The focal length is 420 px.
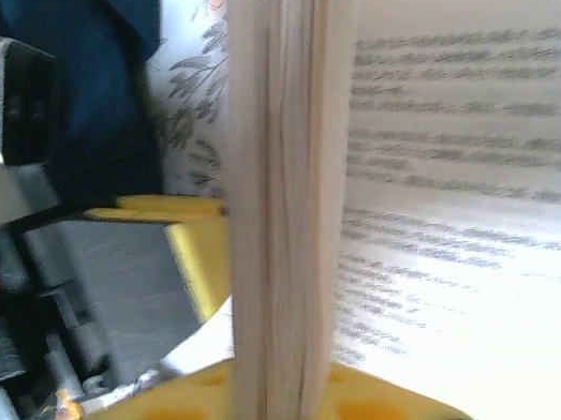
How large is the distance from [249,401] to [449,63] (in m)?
0.111

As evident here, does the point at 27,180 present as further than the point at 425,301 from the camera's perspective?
Yes

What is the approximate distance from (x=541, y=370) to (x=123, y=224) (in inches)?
5.50

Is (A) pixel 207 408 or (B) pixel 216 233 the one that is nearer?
(A) pixel 207 408

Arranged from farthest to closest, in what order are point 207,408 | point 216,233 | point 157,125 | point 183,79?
point 157,125, point 183,79, point 216,233, point 207,408

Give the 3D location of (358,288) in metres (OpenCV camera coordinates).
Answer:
(0.031, 0.032, 0.169)

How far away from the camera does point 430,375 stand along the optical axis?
159 millimetres

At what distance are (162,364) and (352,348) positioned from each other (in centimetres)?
16.4

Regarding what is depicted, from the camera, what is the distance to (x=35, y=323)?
133mm

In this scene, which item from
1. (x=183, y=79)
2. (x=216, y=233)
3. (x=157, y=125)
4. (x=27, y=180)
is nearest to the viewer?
(x=216, y=233)

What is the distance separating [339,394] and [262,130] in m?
0.047

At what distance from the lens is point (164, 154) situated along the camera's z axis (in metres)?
0.225

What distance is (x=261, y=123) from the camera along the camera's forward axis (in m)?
0.060

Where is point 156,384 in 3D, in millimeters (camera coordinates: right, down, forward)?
(-89, 125, 295)

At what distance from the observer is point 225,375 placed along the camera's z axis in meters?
0.079

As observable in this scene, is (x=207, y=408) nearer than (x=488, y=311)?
Yes

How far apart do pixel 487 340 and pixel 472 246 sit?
3.3cm

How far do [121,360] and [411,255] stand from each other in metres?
0.107

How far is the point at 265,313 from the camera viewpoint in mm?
64

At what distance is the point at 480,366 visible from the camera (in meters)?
0.146

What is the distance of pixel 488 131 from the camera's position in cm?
12.5

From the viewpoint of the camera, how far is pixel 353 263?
0.168 m

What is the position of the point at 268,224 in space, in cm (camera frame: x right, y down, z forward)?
(-0.2, 0.2, 6.2)
